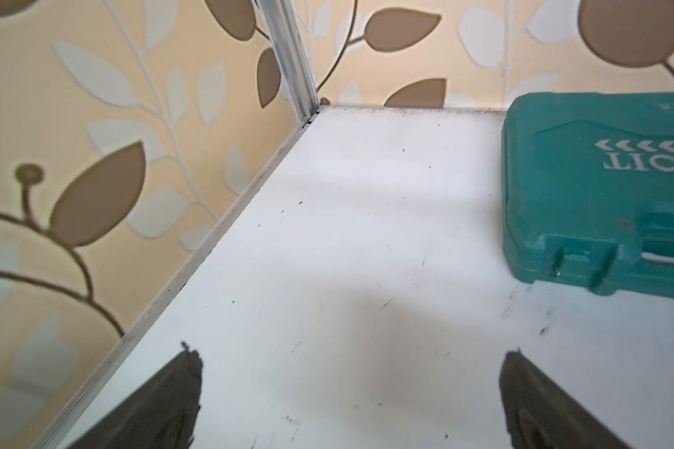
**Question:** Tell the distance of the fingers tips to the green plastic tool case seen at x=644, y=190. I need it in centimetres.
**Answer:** 23.7 cm.

